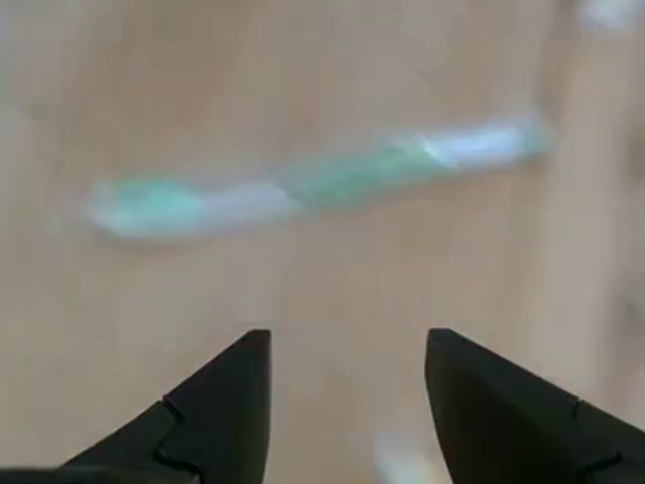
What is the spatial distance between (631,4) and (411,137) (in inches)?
5.83

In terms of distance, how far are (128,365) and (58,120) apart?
0.299 ft

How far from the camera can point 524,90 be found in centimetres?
25.9

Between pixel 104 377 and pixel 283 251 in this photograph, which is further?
pixel 283 251

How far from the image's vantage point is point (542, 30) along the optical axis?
269 millimetres

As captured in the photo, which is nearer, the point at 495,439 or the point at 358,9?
the point at 495,439

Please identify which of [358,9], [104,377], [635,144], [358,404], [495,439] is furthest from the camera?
[635,144]

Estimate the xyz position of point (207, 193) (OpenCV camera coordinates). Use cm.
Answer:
(-4.3, -1.8, 20.8)

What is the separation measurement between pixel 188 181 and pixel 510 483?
0.161 metres

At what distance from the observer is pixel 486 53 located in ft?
0.845

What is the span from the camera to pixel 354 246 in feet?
0.719

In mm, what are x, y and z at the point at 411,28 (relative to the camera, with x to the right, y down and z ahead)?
(38, -92, 249)

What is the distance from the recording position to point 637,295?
0.250 metres

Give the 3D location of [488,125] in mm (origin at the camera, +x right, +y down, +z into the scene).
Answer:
(71, -50, 248)

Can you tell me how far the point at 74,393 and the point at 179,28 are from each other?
0.461 feet

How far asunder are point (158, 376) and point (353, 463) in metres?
0.075

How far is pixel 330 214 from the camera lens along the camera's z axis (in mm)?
219

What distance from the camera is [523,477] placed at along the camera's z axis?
71 mm

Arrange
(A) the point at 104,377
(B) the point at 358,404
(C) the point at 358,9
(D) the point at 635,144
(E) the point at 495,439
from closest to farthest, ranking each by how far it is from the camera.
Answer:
(E) the point at 495,439
(A) the point at 104,377
(B) the point at 358,404
(C) the point at 358,9
(D) the point at 635,144

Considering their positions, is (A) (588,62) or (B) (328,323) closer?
(B) (328,323)

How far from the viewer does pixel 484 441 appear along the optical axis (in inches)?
3.22

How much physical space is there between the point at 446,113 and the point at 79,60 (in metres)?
0.148

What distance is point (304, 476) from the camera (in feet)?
0.638
